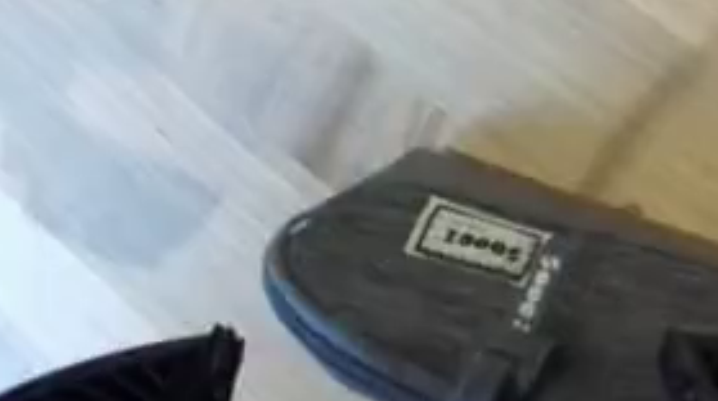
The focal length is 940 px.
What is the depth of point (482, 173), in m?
0.29
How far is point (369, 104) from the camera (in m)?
0.32
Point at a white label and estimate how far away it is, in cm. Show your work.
Position in the image: (467, 237)
Endpoints: (416, 223), (532, 259)
Apparent size = sqrt((532 - 416)^2 + (259 - 223)^2) = 121 px
Actual size: about 3.4 cm
Depth = focal length * actual size / apparent size = 940 * 3.4 / 121 = 26.4 cm
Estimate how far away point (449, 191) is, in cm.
27.2
